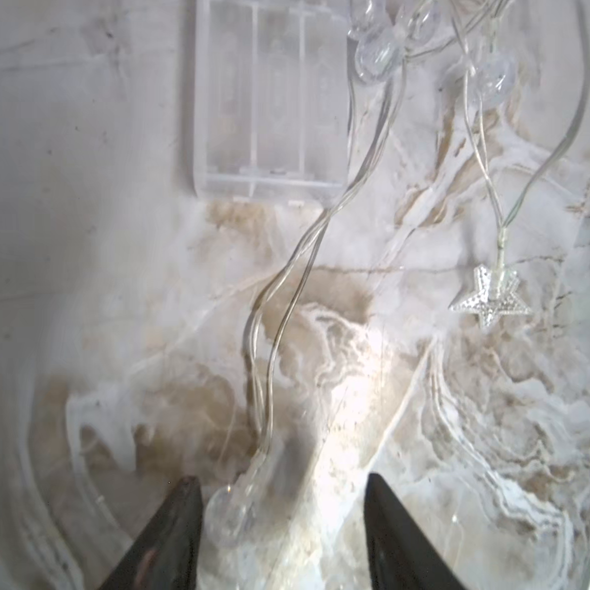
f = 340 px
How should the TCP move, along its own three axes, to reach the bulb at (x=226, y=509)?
left by 20 mm, then down by 23 mm, then forward by 10 mm
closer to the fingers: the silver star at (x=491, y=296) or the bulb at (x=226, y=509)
bulb
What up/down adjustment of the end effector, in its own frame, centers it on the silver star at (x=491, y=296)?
up by 27 mm
